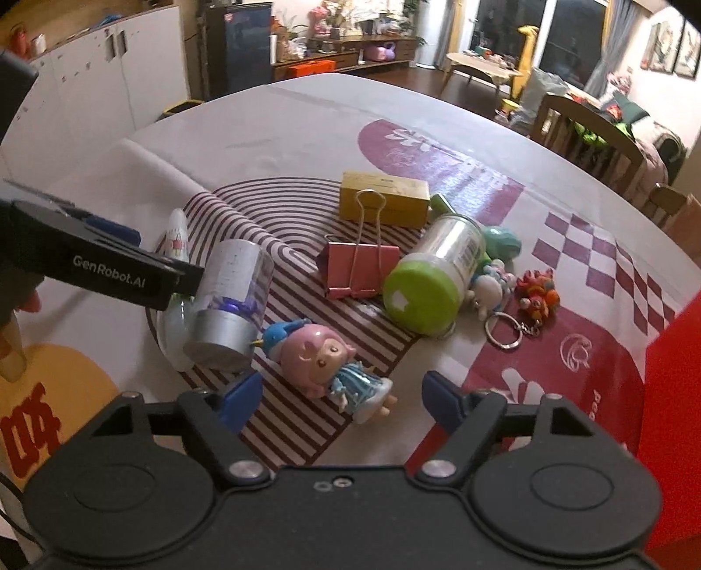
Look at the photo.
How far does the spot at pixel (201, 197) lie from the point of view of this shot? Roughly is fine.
Approximately 25 cm.
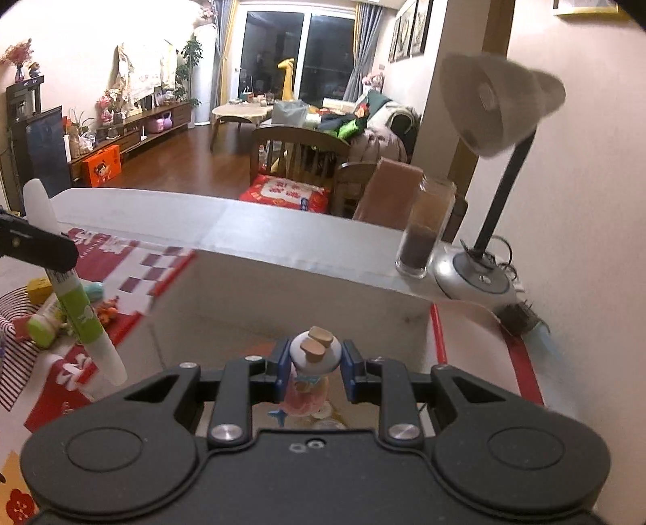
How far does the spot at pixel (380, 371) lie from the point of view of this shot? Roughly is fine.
Approximately 10 cm.
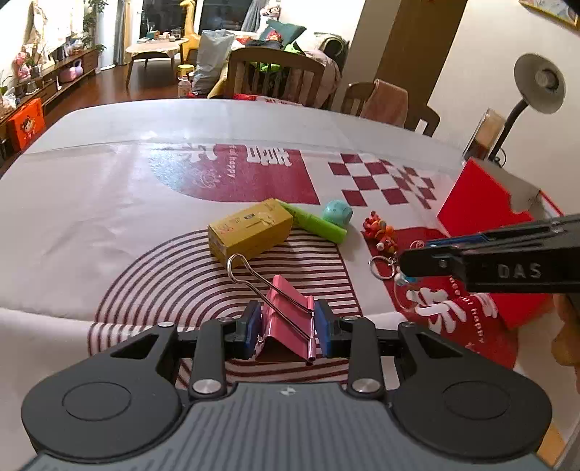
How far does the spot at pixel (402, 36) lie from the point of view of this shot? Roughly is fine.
Approximately 156 cm.
